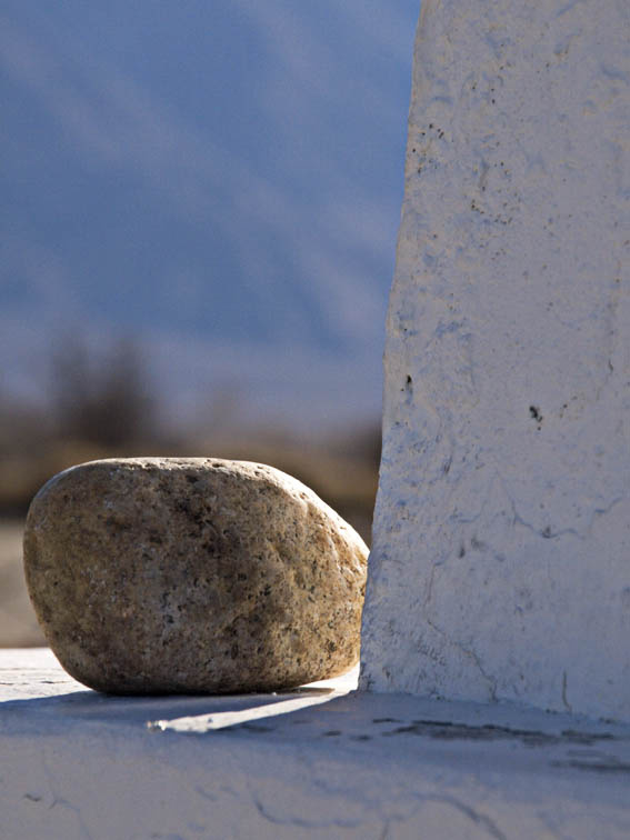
- distance camera to the spot at column 442, row 262: 0.555 m.
- the spot at column 568, row 243 distance to camera: 0.522 m.
- depth at the rock at column 191, row 578: 0.571 m.
- distance camera to the spot at column 567, row 160: 0.526 m.
